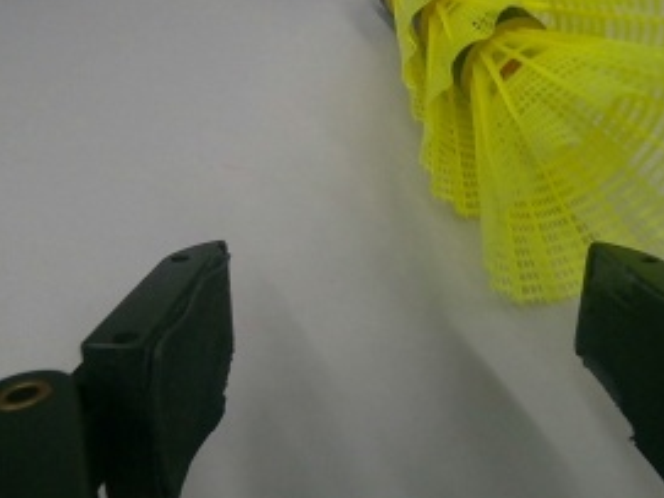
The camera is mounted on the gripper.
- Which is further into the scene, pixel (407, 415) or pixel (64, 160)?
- pixel (64, 160)
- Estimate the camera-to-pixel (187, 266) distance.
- about 8.5 cm
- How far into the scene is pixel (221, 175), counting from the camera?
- about 14.8 cm
